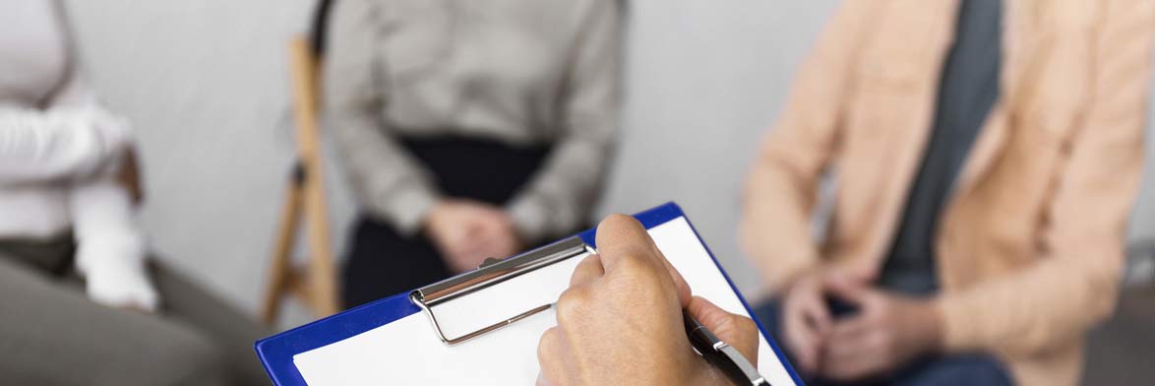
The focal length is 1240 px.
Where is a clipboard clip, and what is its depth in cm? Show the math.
Location: (490, 280)
Opposite edges: (425, 312), (584, 243)
Apparent size = √((584 − 425)² + (312 − 243)²) = 173 px
Physical size ≈ 13.1 cm
Distance from the camera = focal length × physical size ÷ apparent size = 1240 × 13.1 ÷ 173 = 93.9 cm
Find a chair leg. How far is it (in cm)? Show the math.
Location: (282, 254)
Opposite edges: (268, 324), (297, 178)
Apparent size = √((297 − 268)² + (324 − 178)²) = 149 px
Physical size ≈ 23.1 cm
Distance from the camera = focal length × physical size ÷ apparent size = 1240 × 23.1 ÷ 149 = 192.2 cm
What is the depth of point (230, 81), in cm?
181.9
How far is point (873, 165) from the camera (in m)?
1.624
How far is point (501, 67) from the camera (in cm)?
175.0
